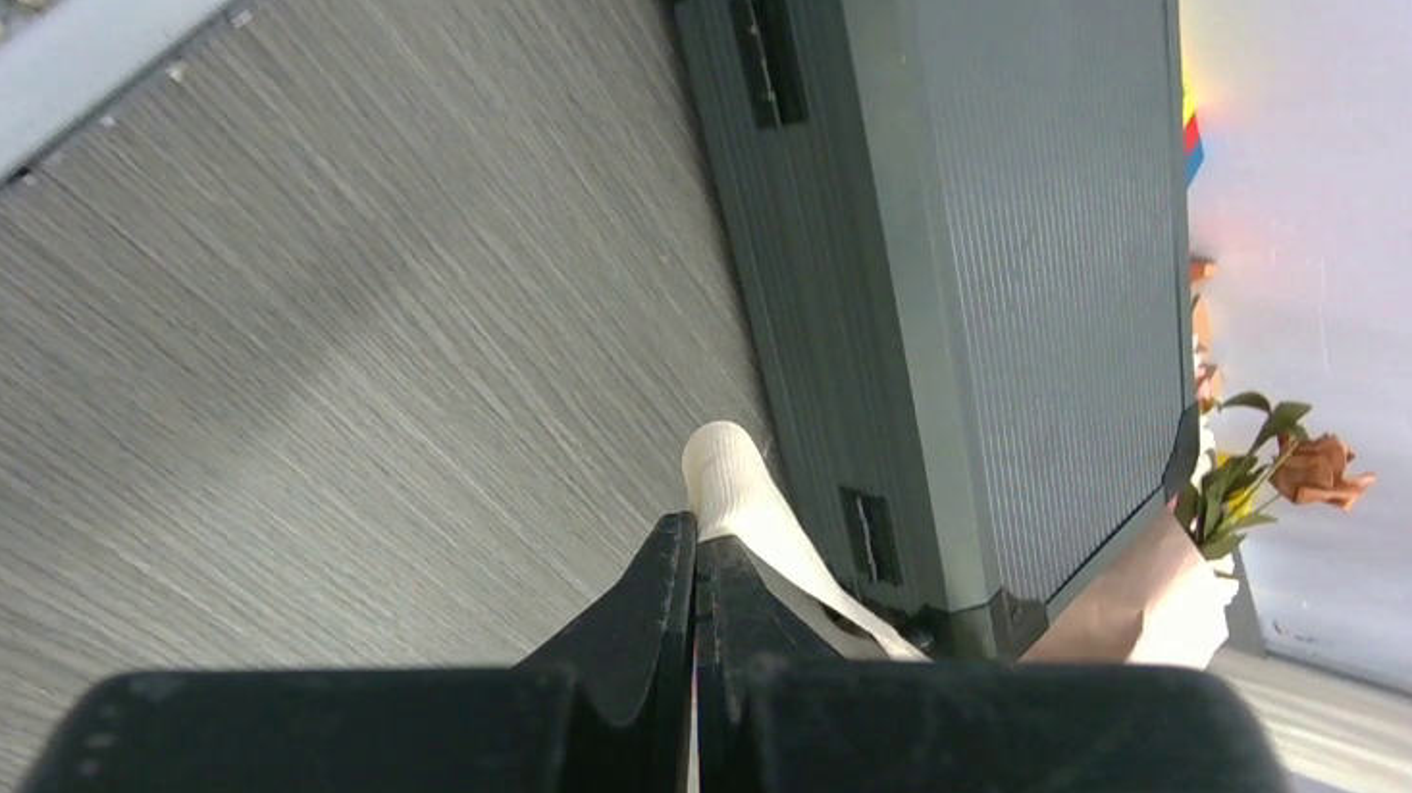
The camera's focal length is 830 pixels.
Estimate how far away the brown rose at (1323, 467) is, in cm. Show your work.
Real size ≈ 3.9 cm
Edges: (1319, 500), (1328, 433)
Apparent size = sqrt((1328 - 1319)^2 + (500 - 433)^2) = 68 px
Depth = focal length * real size / apparent size = 830 * 3.9 / 68 = 47.6 cm
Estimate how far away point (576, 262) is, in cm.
30.3
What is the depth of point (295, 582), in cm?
25.4
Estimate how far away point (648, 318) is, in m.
0.33
